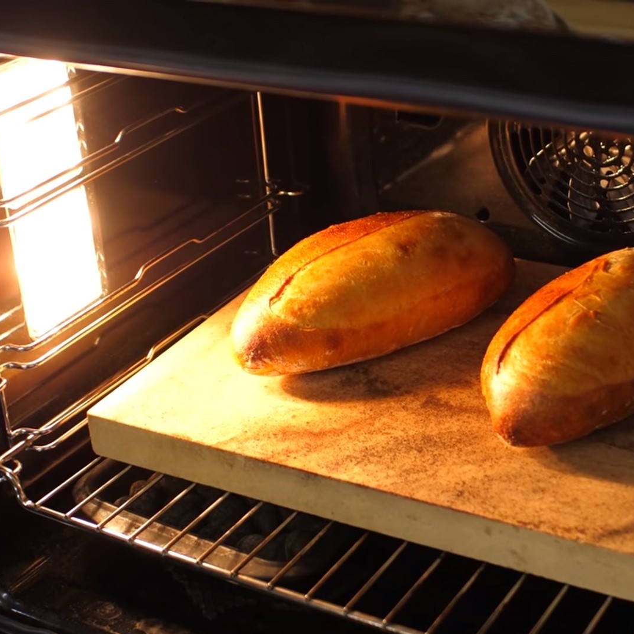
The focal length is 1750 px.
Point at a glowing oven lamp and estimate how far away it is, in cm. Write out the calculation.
Pixel: (24, 170)
Endpoints: (22, 59), (62, 320)
Apparent span = √((62 − 22)² + (320 − 59)²) = 264 px
True span ≈ 19.5 cm
Depth = focal length × true span / apparent span = 1750 × 19.5 / 264 = 129.3 cm
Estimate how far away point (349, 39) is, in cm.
97.5
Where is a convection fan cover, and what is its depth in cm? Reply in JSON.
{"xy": [597, 183], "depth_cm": 136.3}
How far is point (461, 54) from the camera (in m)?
0.956
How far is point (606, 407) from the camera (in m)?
1.234
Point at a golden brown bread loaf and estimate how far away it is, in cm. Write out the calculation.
Pixel: (370, 290)
Endpoints: (231, 334), (504, 245)
Apparent span = √((504 − 231)² + (334 − 245)²) = 287 px
True span ≈ 22.1 cm
Depth = focal length × true span / apparent span = 1750 × 22.1 / 287 = 134.8 cm
